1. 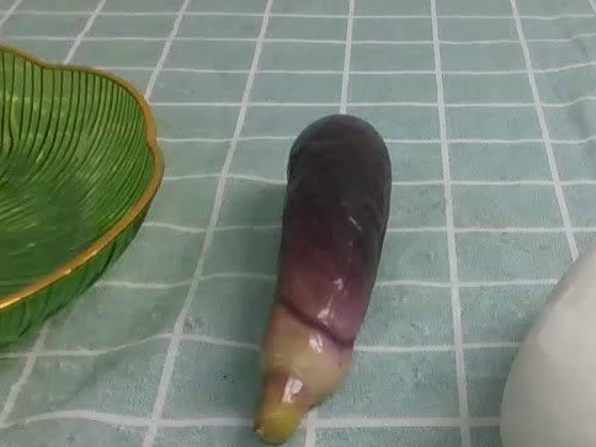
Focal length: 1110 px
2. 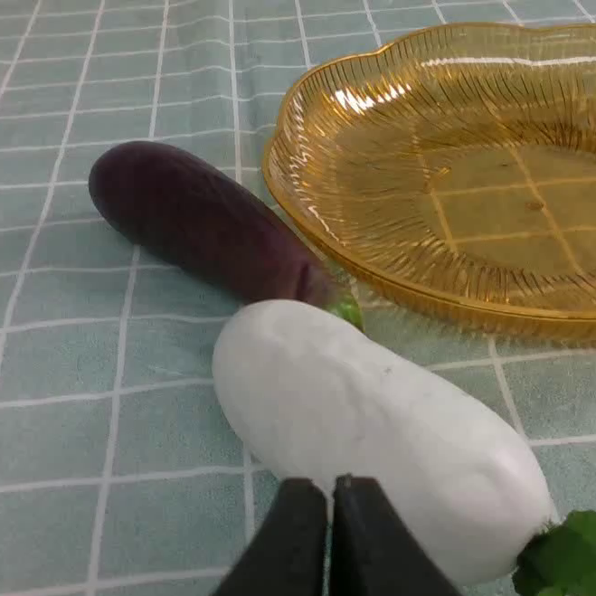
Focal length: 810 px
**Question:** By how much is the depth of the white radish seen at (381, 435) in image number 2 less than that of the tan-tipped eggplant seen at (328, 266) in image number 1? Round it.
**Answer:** 16 cm

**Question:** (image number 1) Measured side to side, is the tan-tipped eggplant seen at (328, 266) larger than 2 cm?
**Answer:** yes

